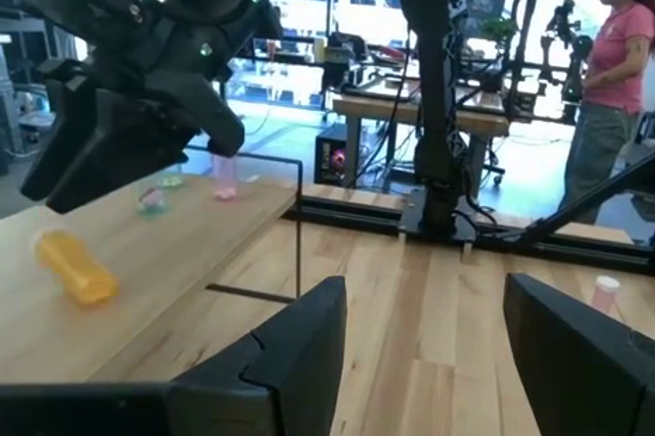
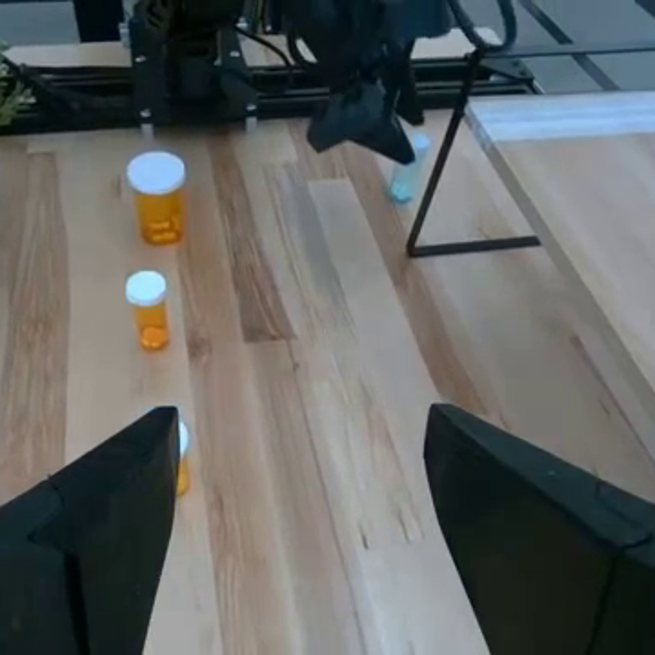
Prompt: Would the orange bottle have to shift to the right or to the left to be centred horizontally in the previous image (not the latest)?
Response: right

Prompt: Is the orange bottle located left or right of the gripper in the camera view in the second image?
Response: left

